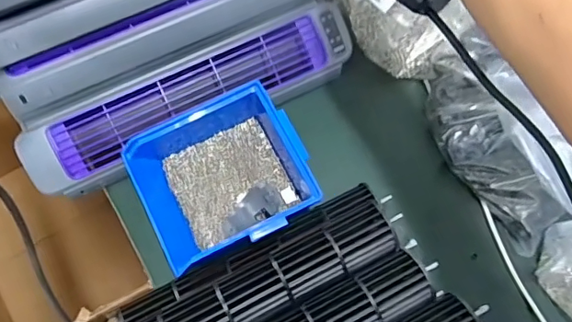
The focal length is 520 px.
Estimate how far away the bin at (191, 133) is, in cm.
44.1
